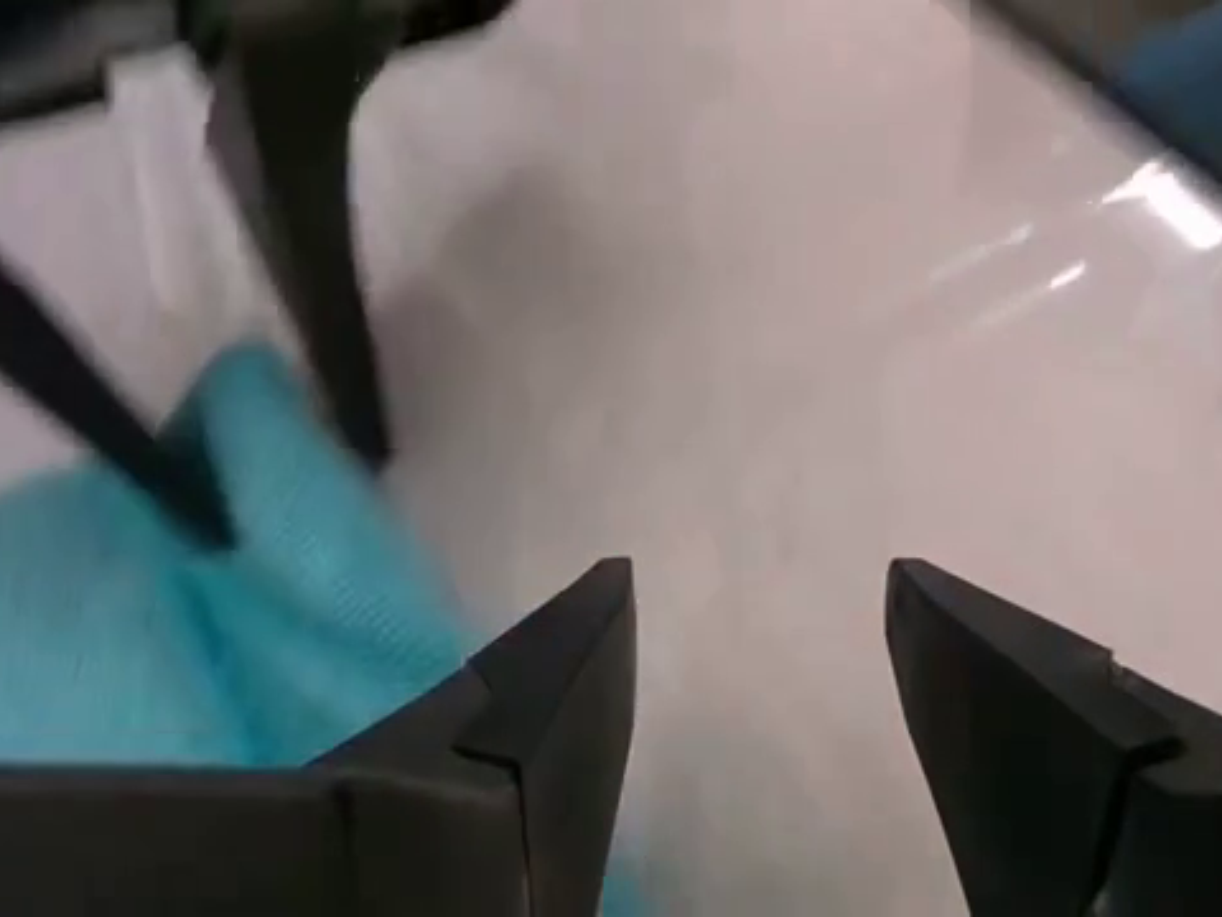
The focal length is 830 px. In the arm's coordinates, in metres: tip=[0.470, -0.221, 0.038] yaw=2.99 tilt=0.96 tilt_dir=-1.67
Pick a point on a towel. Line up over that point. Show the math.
Towel: pixel (100, 640)
Going straight down, the gripper lands at: (766, 696)
Error right in the image ≈ -0.122 m
Error up in the image ≈ 0.013 m
Image right, in the arm's axes = (cos(yaw), sin(yaw)) = (cos(2.99), sin(2.99)) = (-0.989, 0.151)
Image up, in the arm's axes = (-sin(yaw), cos(yaw)) = (-0.151, -0.989)
Move = error right × image right + error up × image up = -0.122 × (-0.989, 0.151) + 0.013 × (-0.151, -0.989) = (0.119, -0.031) m
Goal = tip + move = (0.470, -0.221) + (0.119, -0.031) = (0.589, -0.252) m
Length of the move = √(0.119² + (-0.031)²) = 0.123 m
Lined up already (within 0.02 m)? 0.123 ≥ 0.02, so no
